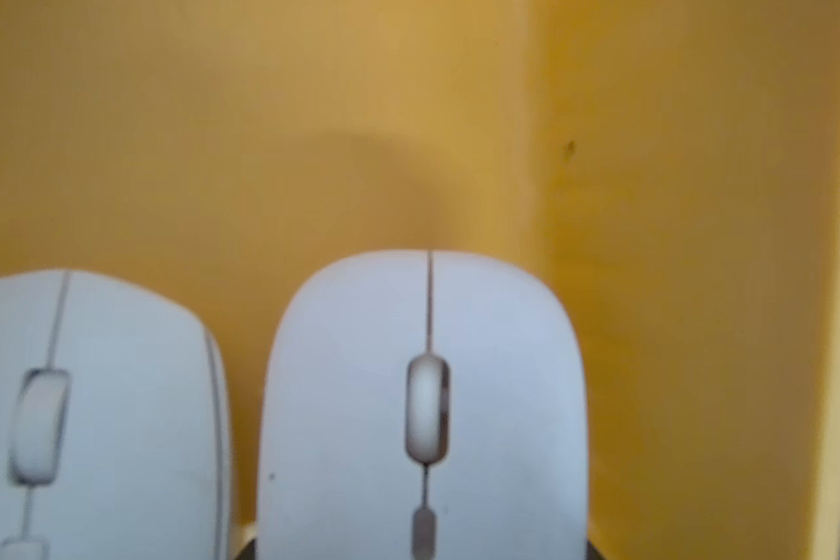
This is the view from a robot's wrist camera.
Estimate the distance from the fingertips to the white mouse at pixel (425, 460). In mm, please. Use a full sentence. Distance from the claw tips to the white mouse at pixel (425, 460) is estimated at 36 mm.
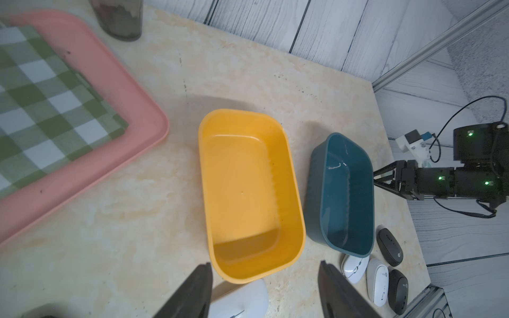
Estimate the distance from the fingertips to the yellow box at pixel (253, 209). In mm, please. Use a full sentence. Distance from the claw tips to the yellow box at pixel (253, 209) is estimated at 236 mm.
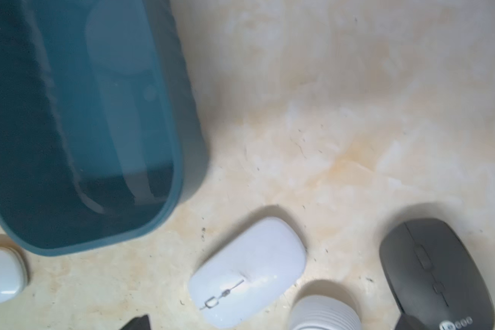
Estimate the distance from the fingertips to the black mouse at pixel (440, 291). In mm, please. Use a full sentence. Distance from the claw tips to the black mouse at pixel (440, 291) is estimated at 140 mm.
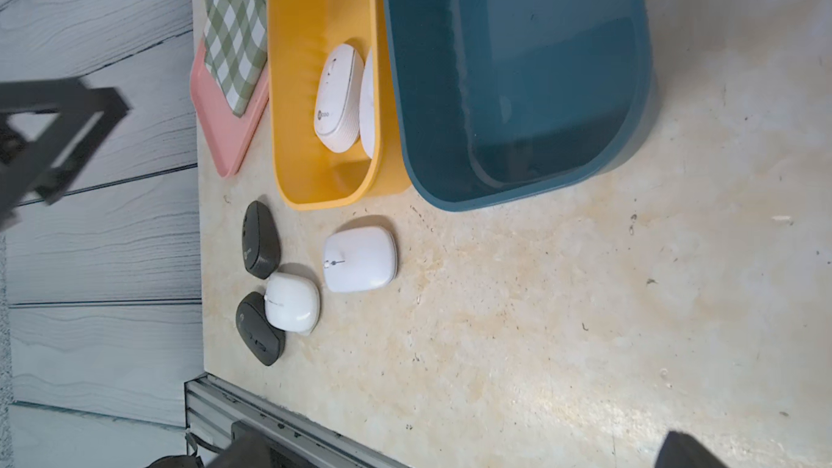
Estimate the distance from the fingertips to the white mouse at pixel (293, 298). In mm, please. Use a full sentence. Distance from the claw tips to the white mouse at pixel (293, 298) is estimated at 412 mm.
